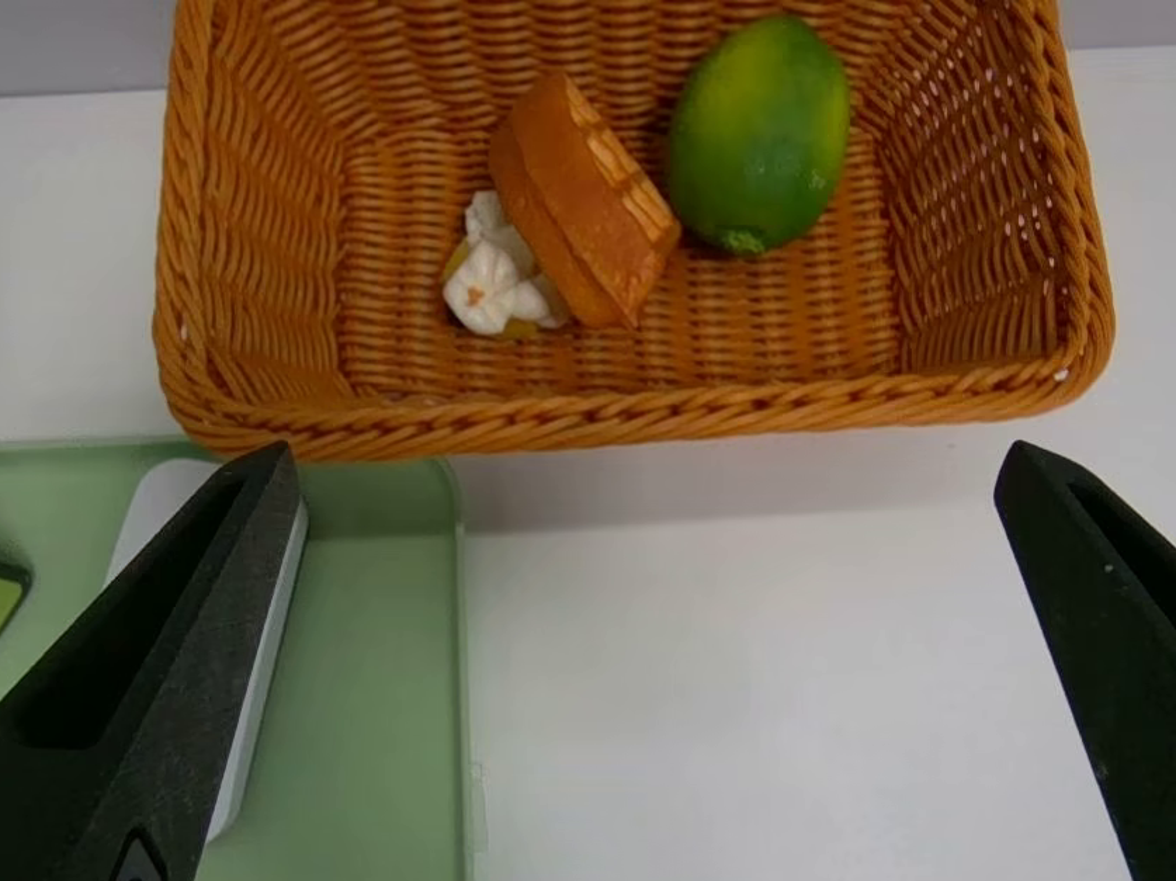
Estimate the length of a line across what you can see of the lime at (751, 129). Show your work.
Physical span ≈ 6.0 cm
Opposite edges: (679, 104), (842, 162)
Apparent span = √((842 - 679)² + (162 - 104)²) = 173 px
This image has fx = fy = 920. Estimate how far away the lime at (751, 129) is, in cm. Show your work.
Distance = focal length · physical span / apparent span = 920 · 6.0 / 173 = 31.9 cm
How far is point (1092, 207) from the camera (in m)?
0.285
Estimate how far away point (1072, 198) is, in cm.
28.4
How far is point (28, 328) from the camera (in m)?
0.373
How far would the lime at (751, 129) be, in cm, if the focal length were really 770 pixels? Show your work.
Distance = focal length · physical span / apparent span = 770 · 6.0 / 173 = 26.7 cm
